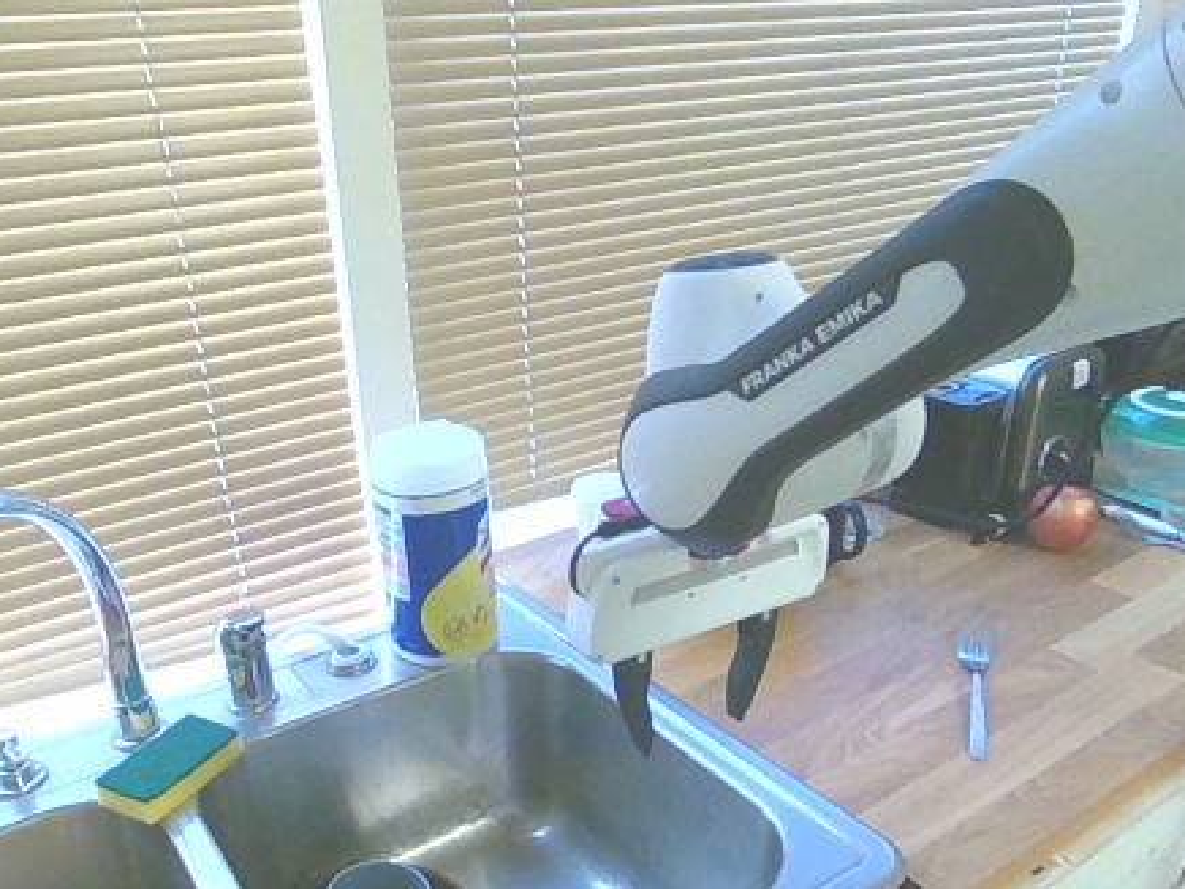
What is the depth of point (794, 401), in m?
0.488
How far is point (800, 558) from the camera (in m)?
0.757
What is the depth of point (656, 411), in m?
0.550
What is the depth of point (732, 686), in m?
0.809
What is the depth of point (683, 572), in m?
0.715
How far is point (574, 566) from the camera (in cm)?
68.8
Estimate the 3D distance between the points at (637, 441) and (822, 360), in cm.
11.6
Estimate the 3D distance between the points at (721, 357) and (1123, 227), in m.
0.257
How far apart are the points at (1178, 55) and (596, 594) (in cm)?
41.1
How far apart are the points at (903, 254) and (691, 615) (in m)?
0.344
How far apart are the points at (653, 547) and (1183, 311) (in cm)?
33.7
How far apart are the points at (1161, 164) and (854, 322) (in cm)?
12.0
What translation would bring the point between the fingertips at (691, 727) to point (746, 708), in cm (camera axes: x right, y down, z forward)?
4.1, -1.4, 0.3
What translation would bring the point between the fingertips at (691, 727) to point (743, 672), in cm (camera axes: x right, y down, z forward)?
3.7, -4.2, -0.7
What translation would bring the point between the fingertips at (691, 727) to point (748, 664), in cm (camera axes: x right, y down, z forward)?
3.9, -4.9, -1.4
